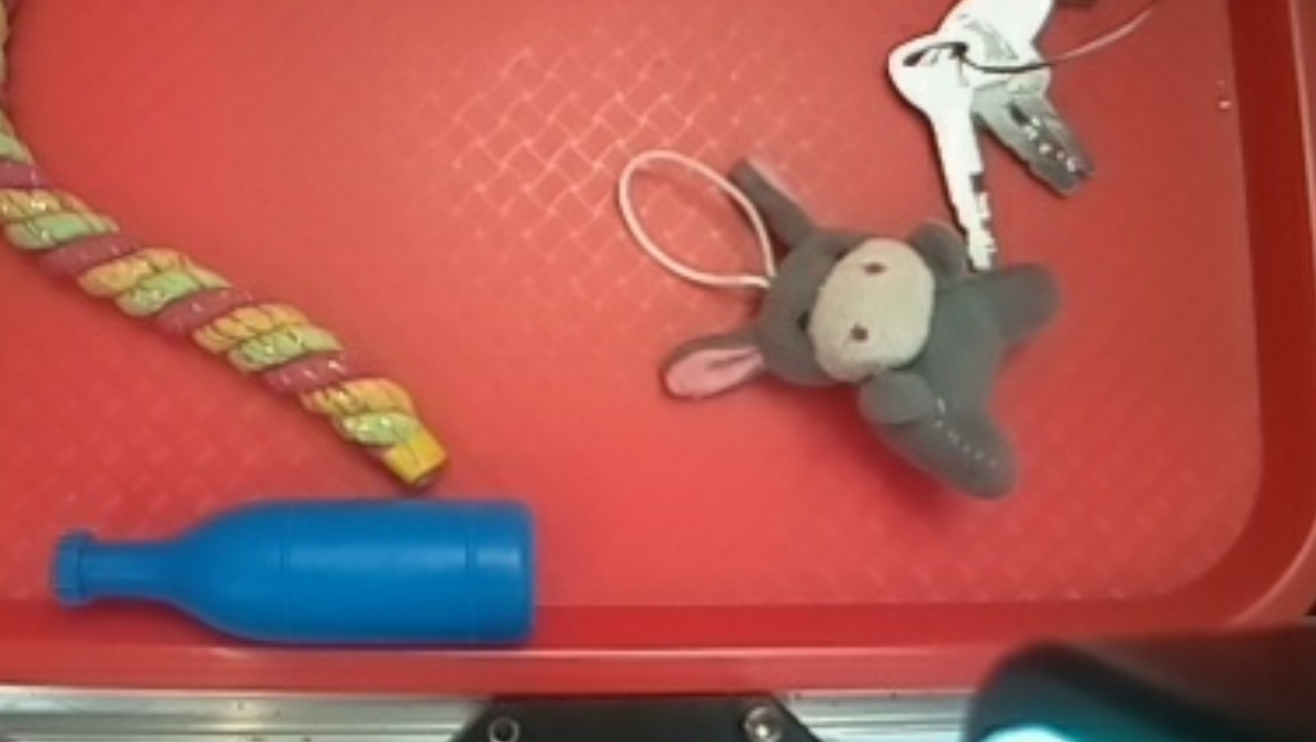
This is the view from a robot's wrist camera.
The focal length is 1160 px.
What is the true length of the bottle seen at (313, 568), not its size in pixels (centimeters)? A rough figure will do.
I'd put the bottle seen at (313, 568) at 11 cm.
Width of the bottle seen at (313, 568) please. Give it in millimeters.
Somewhere near 32 mm.
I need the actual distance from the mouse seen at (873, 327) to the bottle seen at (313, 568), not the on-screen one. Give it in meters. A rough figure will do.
Around 0.14 m.
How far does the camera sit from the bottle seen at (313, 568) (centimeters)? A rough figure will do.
It's about 25 cm away.
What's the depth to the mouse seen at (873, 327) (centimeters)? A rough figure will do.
Estimated at 26 cm.
